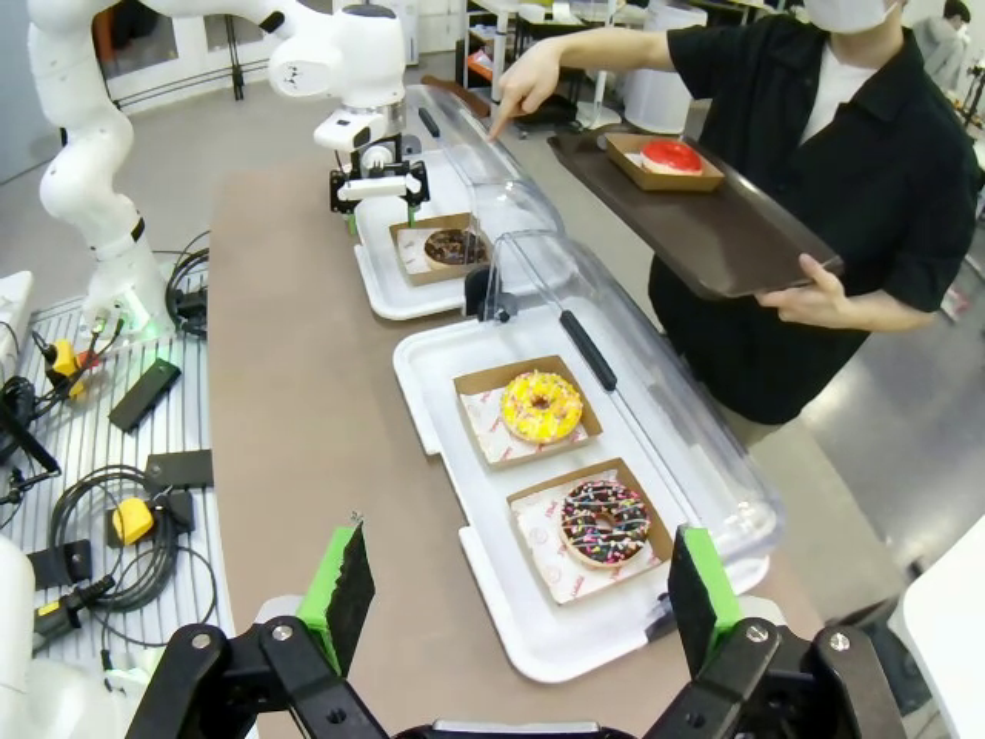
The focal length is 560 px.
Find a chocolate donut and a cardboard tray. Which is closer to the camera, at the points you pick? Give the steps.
Chocolate donut: pixel (604, 514), depth ≈ 55.1 cm
Cardboard tray: pixel (477, 384), depth ≈ 67.8 cm
Compare the depths: 55.1 < 67.8
Closer to the camera: chocolate donut
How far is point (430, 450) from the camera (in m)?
0.607
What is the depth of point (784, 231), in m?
0.580
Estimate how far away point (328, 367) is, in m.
0.711
